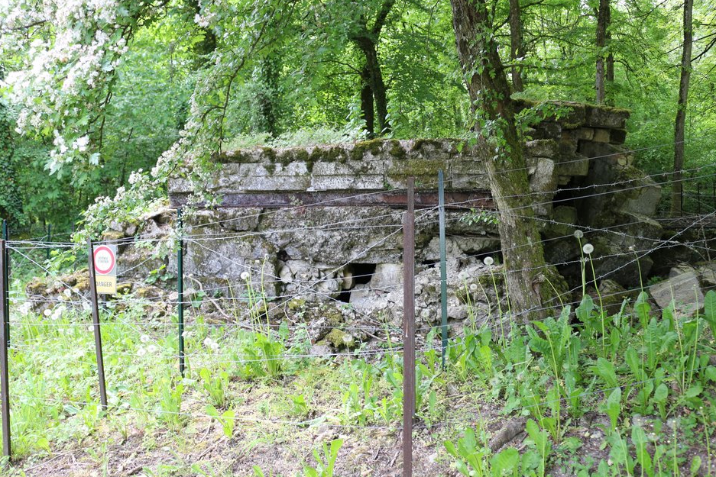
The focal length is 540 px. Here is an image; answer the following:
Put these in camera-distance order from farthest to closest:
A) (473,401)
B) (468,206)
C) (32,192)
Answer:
1. (32,192)
2. (468,206)
3. (473,401)

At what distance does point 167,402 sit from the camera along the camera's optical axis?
13.0 ft

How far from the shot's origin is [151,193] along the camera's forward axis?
4849mm

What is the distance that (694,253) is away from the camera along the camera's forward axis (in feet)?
20.8

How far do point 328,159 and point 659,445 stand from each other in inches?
158

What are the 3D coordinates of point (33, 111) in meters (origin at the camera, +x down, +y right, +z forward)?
(-0.84, -2.14, 3.62)

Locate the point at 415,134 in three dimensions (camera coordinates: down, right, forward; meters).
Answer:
(-1.33, 0.73, 6.94)

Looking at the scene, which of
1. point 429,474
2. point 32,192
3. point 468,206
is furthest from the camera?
point 32,192

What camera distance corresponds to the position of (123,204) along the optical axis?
461 centimetres

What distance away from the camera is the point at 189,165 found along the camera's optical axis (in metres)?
4.78

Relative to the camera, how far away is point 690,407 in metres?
3.07

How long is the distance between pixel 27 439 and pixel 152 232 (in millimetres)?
3223

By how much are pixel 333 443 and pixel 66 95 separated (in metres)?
2.73

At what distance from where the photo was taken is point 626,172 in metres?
6.33

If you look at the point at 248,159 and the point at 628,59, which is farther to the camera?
the point at 628,59

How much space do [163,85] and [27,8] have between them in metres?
8.92

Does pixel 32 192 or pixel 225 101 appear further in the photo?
pixel 32 192

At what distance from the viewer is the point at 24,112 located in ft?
11.7

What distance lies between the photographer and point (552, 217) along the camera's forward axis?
5.75 meters

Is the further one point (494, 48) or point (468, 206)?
point (468, 206)

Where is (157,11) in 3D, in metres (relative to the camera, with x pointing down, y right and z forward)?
(-1.76, -1.55, 4.22)

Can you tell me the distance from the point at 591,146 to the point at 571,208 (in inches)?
33.8

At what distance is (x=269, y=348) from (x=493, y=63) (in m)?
2.90
